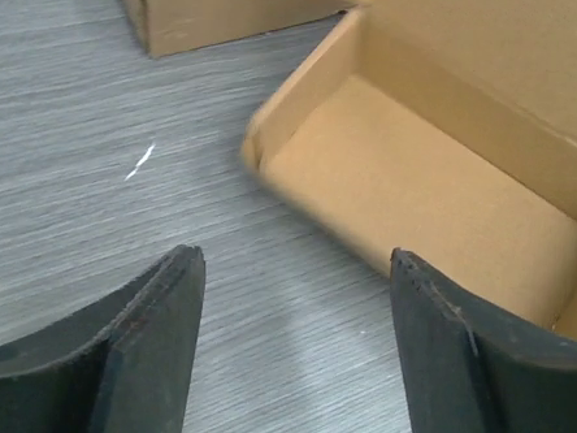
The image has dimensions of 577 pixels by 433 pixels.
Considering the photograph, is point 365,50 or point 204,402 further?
point 365,50

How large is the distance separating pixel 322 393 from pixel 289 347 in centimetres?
2.8

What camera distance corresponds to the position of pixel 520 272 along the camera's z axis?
26.8cm

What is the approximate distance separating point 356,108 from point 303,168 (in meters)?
0.049

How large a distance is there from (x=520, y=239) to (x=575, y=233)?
3.1cm

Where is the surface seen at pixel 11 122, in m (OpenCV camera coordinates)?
(-0.142, -0.048, 0.263)

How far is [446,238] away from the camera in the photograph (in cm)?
27.2

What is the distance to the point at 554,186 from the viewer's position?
0.264 meters

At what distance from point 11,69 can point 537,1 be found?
10.17 inches

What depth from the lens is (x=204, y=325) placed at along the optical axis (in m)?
0.253

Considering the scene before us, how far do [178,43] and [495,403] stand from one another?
0.262m

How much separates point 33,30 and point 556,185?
295mm

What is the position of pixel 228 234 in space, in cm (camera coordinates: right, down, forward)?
(-3.1, 0.9, 26.8)

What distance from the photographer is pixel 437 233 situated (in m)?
0.272

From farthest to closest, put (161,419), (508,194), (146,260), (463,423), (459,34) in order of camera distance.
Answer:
1. (508,194)
2. (146,260)
3. (459,34)
4. (161,419)
5. (463,423)

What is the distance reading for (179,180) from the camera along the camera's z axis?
0.272 m

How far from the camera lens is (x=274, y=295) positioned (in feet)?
0.865

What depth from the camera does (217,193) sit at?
10.78 inches

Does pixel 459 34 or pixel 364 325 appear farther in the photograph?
pixel 364 325

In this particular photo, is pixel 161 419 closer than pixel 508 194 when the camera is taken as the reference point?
Yes

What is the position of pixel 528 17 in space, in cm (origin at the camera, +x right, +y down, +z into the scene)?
(10.0, -8.3, 20.5)

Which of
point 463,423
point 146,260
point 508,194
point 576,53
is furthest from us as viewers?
point 508,194

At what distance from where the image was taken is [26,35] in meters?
0.279
